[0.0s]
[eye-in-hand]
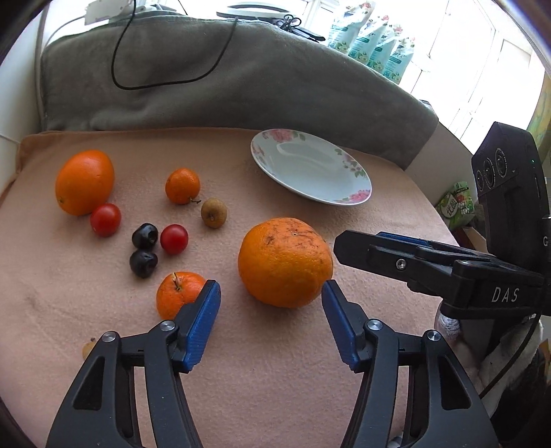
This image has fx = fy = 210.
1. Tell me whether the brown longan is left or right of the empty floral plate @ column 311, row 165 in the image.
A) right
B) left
B
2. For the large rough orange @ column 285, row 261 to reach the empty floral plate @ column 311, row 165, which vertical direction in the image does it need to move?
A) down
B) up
B
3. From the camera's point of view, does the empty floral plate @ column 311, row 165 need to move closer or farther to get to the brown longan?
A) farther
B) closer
B
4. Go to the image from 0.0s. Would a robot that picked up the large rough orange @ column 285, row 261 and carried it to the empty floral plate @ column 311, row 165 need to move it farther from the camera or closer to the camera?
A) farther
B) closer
A
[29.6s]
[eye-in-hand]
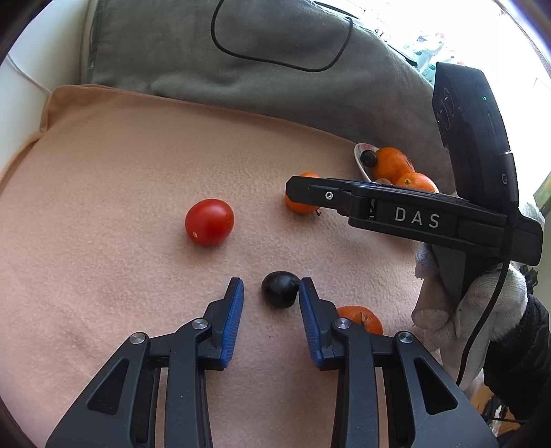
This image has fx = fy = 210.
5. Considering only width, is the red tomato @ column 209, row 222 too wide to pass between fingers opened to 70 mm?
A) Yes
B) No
B
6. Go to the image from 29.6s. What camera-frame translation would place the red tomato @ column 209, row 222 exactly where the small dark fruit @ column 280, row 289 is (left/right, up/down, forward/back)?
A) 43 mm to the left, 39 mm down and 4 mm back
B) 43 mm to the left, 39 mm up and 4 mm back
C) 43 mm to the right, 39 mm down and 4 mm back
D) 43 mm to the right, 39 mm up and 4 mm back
C
